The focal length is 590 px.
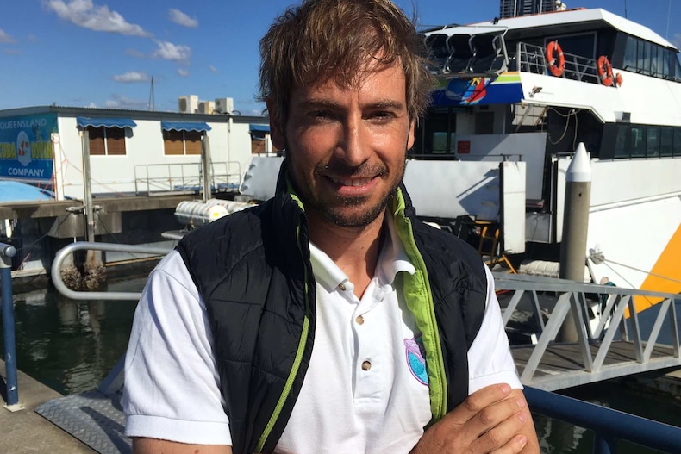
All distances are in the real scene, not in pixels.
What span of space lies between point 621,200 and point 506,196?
137 inches

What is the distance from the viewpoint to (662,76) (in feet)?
53.3

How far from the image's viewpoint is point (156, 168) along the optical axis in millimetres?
20390

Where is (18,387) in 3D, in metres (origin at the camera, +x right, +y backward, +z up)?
(-2.16, -3.98, -1.08)

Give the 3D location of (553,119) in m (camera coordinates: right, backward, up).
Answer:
(4.33, -12.09, 2.19)

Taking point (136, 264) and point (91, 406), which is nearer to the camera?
point (91, 406)

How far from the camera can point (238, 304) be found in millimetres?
1318

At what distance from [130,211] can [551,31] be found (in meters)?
12.9

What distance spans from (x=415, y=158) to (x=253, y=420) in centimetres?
1210

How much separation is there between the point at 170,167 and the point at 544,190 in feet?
44.9

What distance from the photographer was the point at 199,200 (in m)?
19.2

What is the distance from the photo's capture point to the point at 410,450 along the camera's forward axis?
5.01ft

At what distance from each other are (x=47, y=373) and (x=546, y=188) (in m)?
9.61

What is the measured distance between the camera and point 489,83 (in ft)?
37.1

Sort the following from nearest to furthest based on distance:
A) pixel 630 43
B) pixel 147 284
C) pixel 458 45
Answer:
pixel 147 284 → pixel 458 45 → pixel 630 43

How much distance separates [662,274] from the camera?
45.4 ft

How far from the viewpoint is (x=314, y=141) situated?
1460 millimetres

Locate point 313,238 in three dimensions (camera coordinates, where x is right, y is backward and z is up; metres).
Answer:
(-0.07, -1.57, -0.03)

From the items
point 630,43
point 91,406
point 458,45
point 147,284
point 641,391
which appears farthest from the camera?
point 630,43

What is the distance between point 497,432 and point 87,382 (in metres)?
9.87

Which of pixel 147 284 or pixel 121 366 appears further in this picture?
pixel 121 366

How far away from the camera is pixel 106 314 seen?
542 inches

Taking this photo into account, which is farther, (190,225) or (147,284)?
(190,225)
